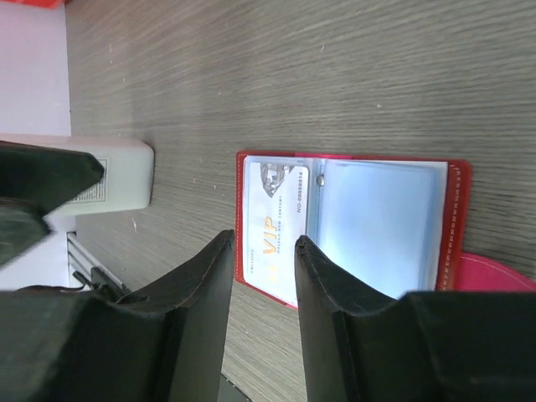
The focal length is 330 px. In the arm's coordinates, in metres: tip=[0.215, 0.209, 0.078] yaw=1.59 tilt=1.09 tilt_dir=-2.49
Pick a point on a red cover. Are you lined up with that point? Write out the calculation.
Red cover: at (458, 179)
Going straight down, the gripper lands at: (337, 228)
Gap right in the picture ≈ 0.061 m
Gap up in the picture ≈ 0.028 m
Picture right, in the arm's axes = (cos(yaw), sin(yaw)) = (cos(1.59), sin(1.59)) = (-0.019, 1.000)
Picture up, in the arm's axes = (-sin(yaw), cos(yaw)) = (-1.000, -0.019)
Move = gap right * picture right + gap up * picture up = 0.061 * (-0.019, 1.000) + 0.028 * (-1.000, -0.019) = (-0.029, 0.060) m
Goal = tip + move = (0.215, 0.209) + (-0.029, 0.060) = (0.186, 0.269) m
Distance to move = sqrt((-0.029)^2 + 0.060^2) = 0.067 m
Lined up (within 0.02 m)? 0.067 >= 0.02, so no
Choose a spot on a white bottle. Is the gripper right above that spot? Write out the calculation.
White bottle: at (127, 159)
Going straight down, the gripper lands at: (337, 228)
Gap right in the picture ≈ -0.247 m
Gap up in the picture ≈ 0.046 m
Picture right, in the arm's axes = (cos(yaw), sin(yaw)) = (cos(1.59), sin(1.59)) = (-0.019, 1.000)
Picture up, in the arm's axes = (-sin(yaw), cos(yaw)) = (-1.000, -0.019)
Move = gap right * picture right + gap up * picture up = -0.247 * (-0.019, 1.000) + 0.046 * (-1.000, -0.019) = (-0.041, -0.248) m
Goal = tip + move = (0.215, 0.209) + (-0.041, -0.248) = (0.174, -0.039) m
Distance to move = sqrt((-0.041)^2 + (-0.248)^2) = 0.251 m
Lined up (within 0.02 m)? 0.251 >= 0.02, so no
